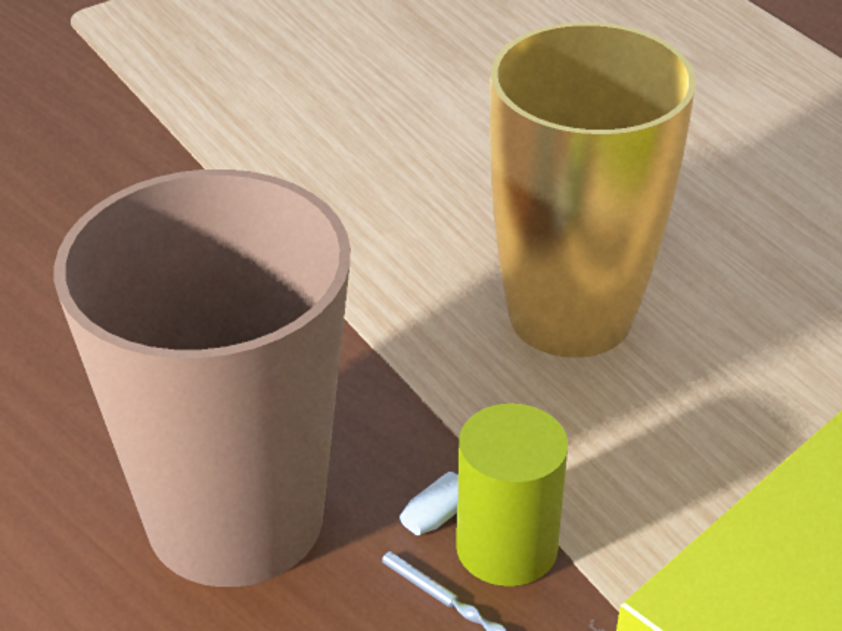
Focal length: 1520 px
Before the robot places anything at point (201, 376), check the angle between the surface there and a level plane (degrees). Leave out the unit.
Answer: 84
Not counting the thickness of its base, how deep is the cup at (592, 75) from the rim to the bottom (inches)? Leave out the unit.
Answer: 3.8
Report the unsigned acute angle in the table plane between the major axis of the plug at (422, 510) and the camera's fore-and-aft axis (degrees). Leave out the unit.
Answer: 44
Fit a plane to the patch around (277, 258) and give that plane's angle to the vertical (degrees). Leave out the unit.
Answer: 7
